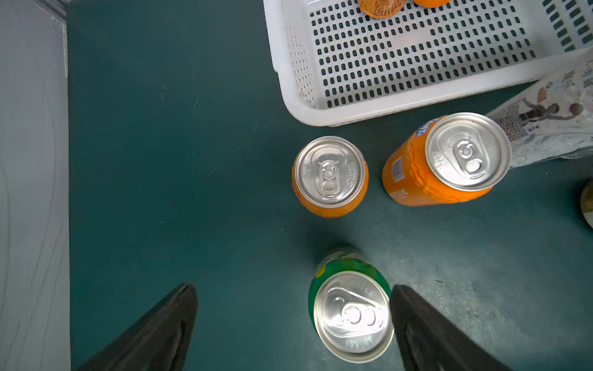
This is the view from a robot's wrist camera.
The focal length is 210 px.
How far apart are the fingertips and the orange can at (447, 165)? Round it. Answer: approx. 14 centimetres
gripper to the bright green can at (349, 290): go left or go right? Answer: right
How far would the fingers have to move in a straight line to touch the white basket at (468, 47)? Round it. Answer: approx. 35 centimetres
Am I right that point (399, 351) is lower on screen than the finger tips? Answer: yes
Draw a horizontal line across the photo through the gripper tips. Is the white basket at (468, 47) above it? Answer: yes
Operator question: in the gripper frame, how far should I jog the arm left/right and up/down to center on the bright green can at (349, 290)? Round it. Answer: 4 centimetres to the right; 4 centimetres down
